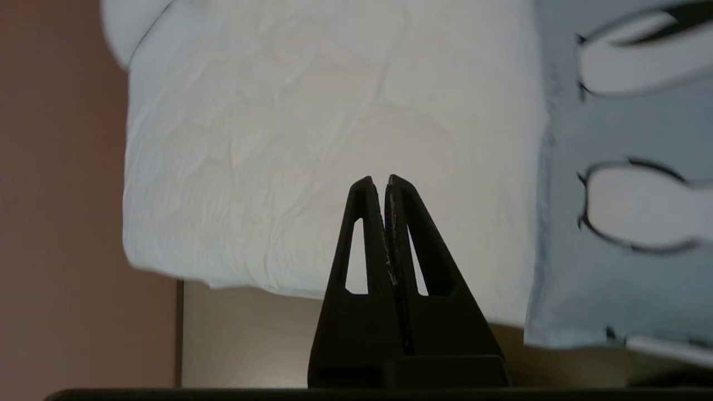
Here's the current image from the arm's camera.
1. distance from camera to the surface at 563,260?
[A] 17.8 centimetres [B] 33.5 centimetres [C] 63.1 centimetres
[B]
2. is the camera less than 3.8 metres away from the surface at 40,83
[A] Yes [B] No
[A]
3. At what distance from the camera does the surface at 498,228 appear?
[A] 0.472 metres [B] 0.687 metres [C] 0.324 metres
[A]
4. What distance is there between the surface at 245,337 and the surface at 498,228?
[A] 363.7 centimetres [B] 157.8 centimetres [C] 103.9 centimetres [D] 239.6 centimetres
[B]
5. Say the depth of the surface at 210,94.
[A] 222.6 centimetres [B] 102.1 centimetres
[B]
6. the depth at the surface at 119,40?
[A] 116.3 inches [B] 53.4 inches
[B]
